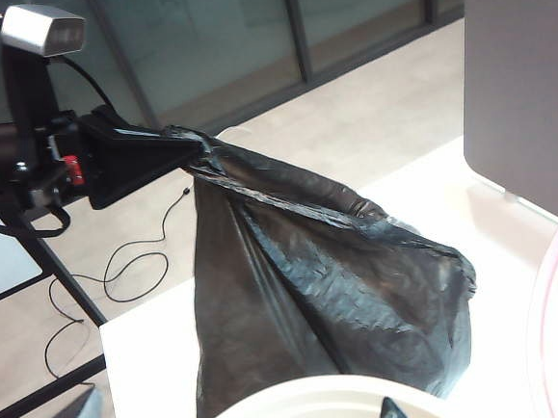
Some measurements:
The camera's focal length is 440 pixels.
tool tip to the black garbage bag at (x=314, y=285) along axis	20.5 cm
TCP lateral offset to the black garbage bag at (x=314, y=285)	3.2 cm to the right
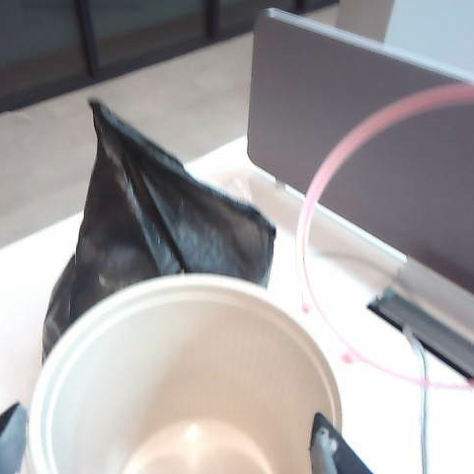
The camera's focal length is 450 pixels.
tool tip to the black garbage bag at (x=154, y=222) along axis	34.7 cm
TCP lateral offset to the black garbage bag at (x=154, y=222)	5.6 cm to the left
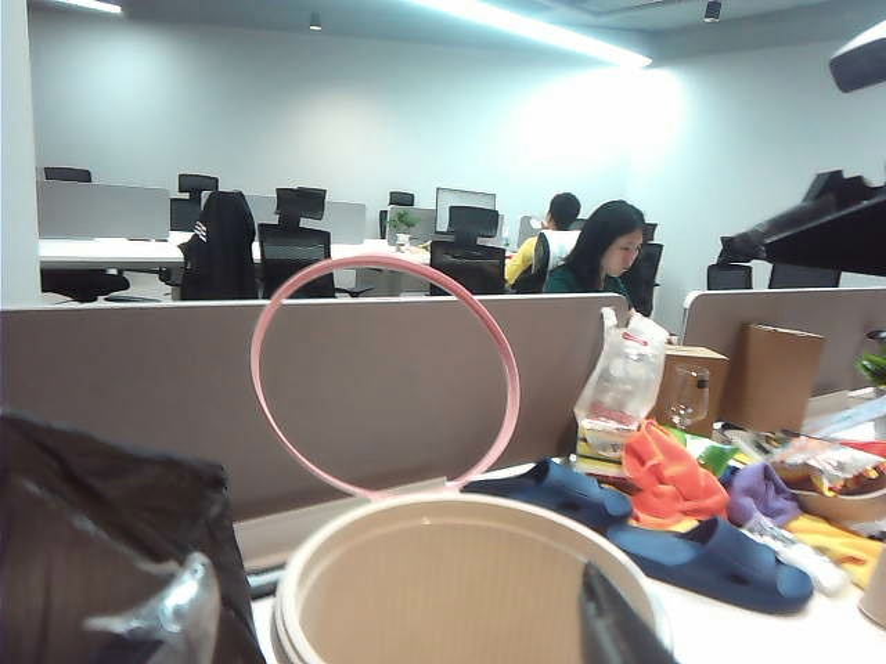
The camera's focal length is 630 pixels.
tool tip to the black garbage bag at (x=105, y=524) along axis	18.5 cm
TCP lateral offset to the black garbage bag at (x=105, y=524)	18.3 cm to the left
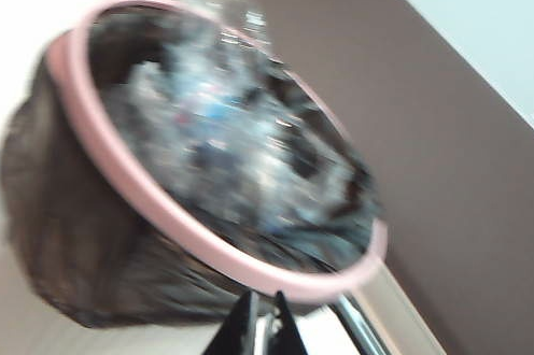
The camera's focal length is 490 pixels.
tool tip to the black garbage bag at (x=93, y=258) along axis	11.2 cm
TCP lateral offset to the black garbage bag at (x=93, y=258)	10.3 cm to the left
